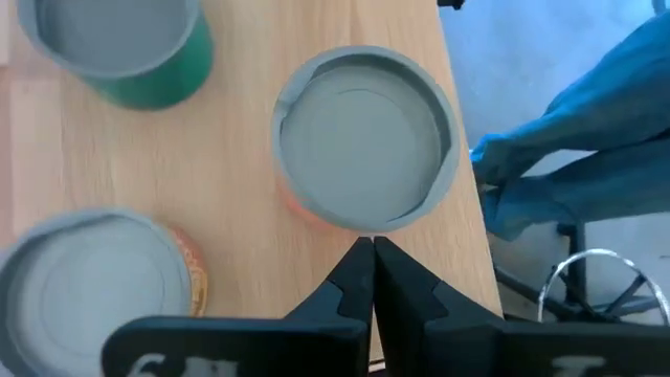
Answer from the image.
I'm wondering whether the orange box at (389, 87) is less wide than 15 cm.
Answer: not in view
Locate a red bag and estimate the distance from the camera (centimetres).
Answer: not visible
